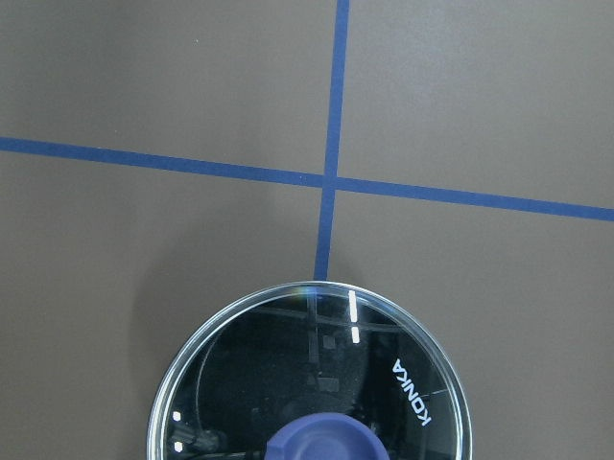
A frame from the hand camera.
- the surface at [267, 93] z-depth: 0.341 m
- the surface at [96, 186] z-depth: 0.326 m
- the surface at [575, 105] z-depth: 0.360 m
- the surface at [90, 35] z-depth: 0.333 m
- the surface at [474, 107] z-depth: 0.354 m
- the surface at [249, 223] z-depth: 0.333 m
